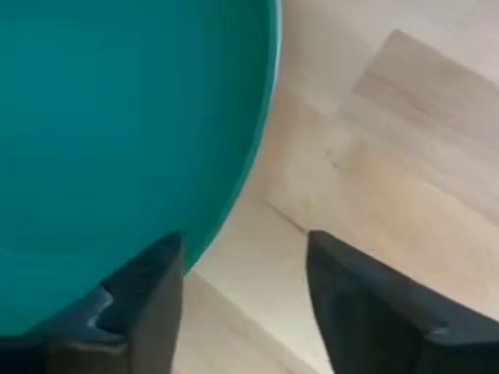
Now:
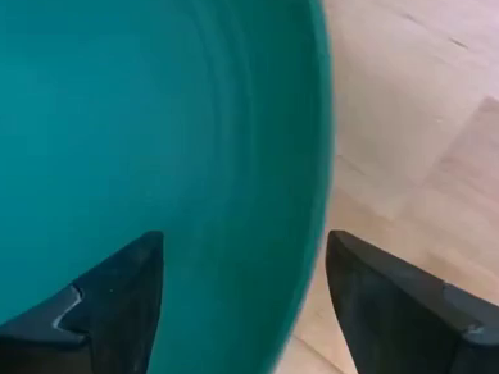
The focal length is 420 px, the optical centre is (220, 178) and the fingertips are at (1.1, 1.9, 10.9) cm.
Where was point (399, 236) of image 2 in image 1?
[335, 127]
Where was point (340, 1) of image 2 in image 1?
out of view
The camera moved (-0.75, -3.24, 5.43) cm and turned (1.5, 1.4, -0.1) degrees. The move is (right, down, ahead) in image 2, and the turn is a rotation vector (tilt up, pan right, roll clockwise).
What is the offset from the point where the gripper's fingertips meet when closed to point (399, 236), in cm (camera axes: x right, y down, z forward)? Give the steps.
In image 1: (335, 127)
Lens distortion: small
Without the rotation = (335, 127) rotated by (-1.5, -1.4, 0.1) degrees = (324, 139)
Parallax in y = 139 - 236 = -97 px
Pixels from centre = 139 - 178 = -39 px
Depth = (focal length · move down - pixels from centre · move ahead) / parallax = (420 · (-3.24) - (-39) · 5.43) / (-97) = (-1360.8 - (-211.77)) / (-97) = -1149.03 / (-97) = 11.8 cm
Right of the camera = (x - centre x) · depth / focal length = (399 - 220) · 11.8 / 420 = 5.0 cm
Down from the camera = (y - centre y) · depth / focal length = (236 - 178) · 11.8 / 420 = 1.6 cm
From the fingertips = (right, down, depth) - fingertips = (5.0, 1.6, 11.8) - (1.1, 1.9, 10.9) = (3.9, -0.3, 0.9) cm
Is that point where the fingertips would close? maybe
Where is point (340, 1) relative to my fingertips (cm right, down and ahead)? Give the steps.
In image 1: out of view, so can't triangulate
Depth by eye ≈ 12.3 cm
Right of the camera = (x - centre x) · depth / focal length = (340 - 220) · 12.3 / 420 = 3.5 cm
Down from the camera = (y - centre y) · depth / focal length = (1 - 178) · 12.3 / 420 = -5.2 cm
From the fingertips = (right, down, depth) - fingertips = (3.5, -5.2, 12.3) - (1.1, 1.9, 10.9) = (2.4, -7.1, 1.4) cm
Is that point where the fingertips would close? no
